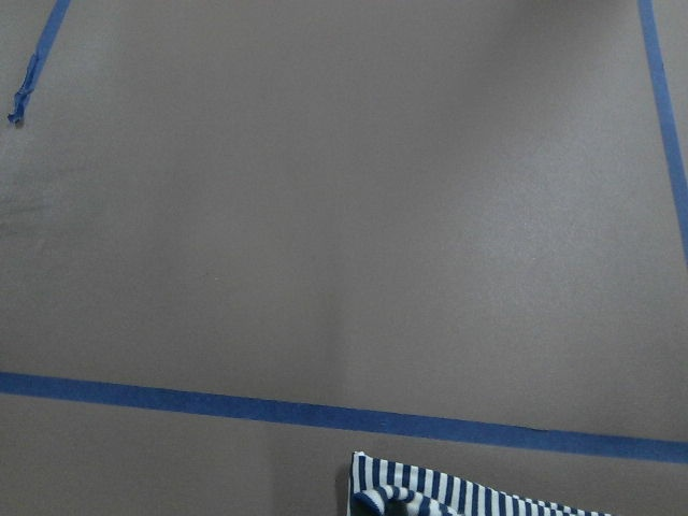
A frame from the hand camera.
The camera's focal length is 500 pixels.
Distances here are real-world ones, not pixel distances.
### How much is the distance from the spot at (x=232, y=76) to the spot at (x=173, y=31)? Roughly is fine.
I get 56 mm.

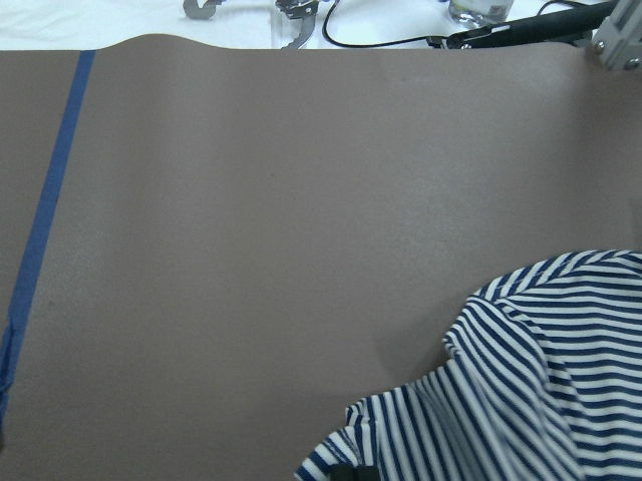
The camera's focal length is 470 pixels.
### How much is the distance from the spot at (x=290, y=300) to the spot at (x=621, y=413)? Roughly is fine.
I get 162 mm.

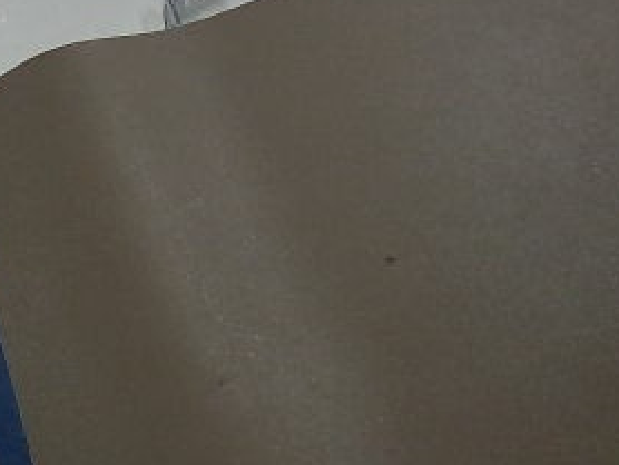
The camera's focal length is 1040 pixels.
### How much is the distance from the spot at (x=219, y=136) to the spot at (x=70, y=343)? Roughly is fine.
I get 84 mm.

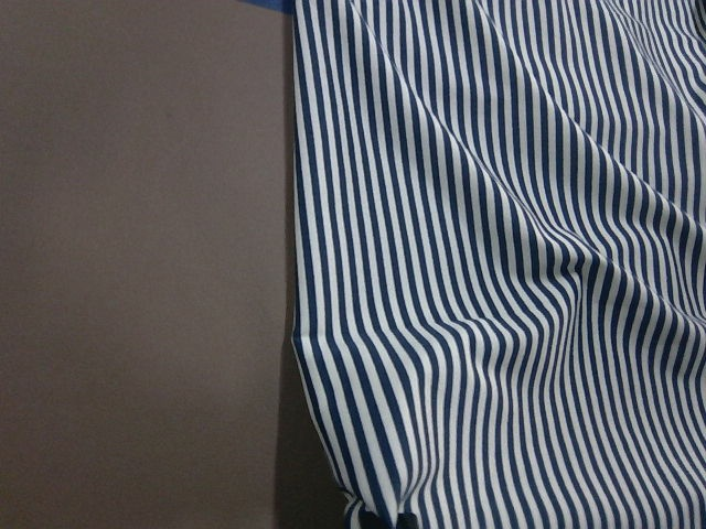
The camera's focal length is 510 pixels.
### How much is the distance from the spot at (x=291, y=393) to the spot at (x=341, y=327)? Roughly is fine.
I get 31 mm.

